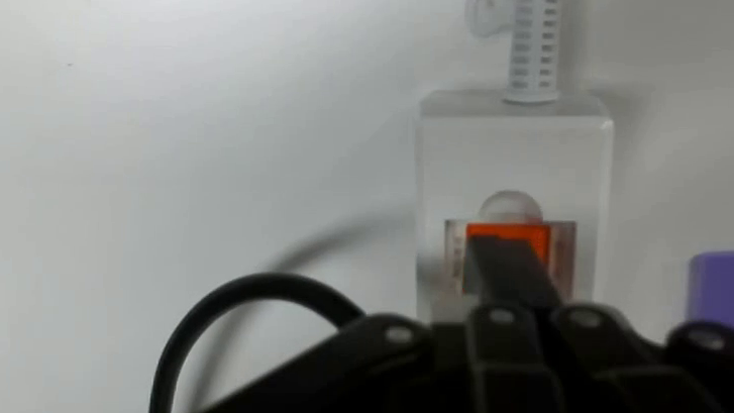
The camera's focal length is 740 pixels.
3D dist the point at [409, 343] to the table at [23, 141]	17.7 cm.
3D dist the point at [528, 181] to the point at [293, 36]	8.5 cm.
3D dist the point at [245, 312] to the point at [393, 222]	6.0 cm.
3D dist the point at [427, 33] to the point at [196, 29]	7.0 cm.
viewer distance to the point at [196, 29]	22.3 cm.
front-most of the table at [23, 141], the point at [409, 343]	The point at [409, 343].
